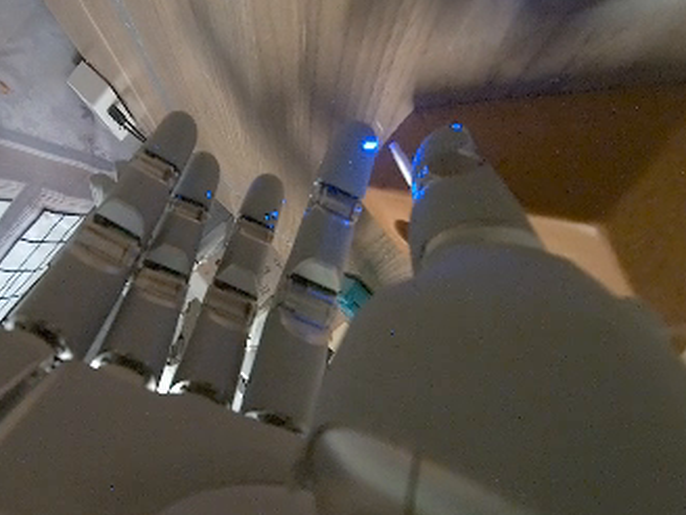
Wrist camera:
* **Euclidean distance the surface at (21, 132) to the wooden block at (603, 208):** 84.8 cm
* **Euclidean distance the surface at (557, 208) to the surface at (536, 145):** 2.6 cm
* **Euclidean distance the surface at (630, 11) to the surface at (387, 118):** 11.1 cm
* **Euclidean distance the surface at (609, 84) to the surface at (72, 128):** 89.7 cm
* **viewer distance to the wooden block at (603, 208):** 11.3 cm
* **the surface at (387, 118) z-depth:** 22.6 cm
